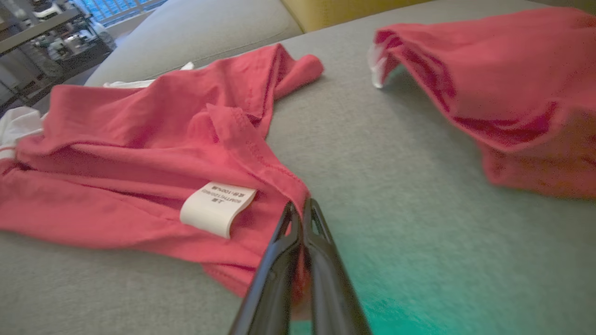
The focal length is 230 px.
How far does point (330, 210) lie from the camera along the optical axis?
4.73 inches

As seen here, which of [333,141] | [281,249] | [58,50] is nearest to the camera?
[281,249]

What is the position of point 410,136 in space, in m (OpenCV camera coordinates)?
(0.068, -0.030, 0.138)

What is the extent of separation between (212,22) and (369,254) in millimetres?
679

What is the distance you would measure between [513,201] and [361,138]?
0.082 metres

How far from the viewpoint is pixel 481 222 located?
0.335 ft

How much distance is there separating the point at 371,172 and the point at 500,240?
6.4 centimetres

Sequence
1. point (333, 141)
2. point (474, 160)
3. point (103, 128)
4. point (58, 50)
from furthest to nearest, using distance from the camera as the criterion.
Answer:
point (58, 50) > point (103, 128) > point (333, 141) > point (474, 160)

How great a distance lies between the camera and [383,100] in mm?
163

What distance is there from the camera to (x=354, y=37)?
0.253 m

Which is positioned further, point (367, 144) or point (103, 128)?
point (103, 128)

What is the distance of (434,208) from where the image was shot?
0.360ft

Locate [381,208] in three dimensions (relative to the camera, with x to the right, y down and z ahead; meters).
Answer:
(0.041, 0.011, 0.115)

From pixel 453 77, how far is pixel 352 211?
0.072 m

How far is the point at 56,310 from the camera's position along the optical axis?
0.380 feet

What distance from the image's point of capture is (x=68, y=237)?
13.2cm

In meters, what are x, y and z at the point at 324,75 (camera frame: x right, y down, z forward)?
(0.023, -0.099, 0.204)

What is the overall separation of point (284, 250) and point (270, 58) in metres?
0.171

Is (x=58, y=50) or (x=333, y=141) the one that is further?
(x=58, y=50)

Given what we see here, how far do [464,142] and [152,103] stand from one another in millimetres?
215

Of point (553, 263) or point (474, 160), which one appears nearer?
point (553, 263)

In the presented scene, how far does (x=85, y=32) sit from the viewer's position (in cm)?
217.2

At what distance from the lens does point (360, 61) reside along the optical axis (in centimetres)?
20.8
